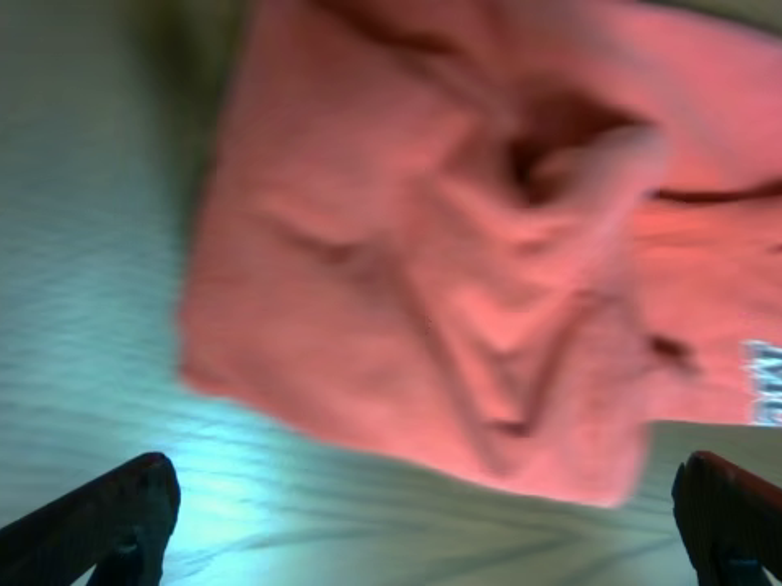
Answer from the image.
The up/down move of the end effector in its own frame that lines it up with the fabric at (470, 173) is 1.2 inches up.
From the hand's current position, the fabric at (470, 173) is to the right.
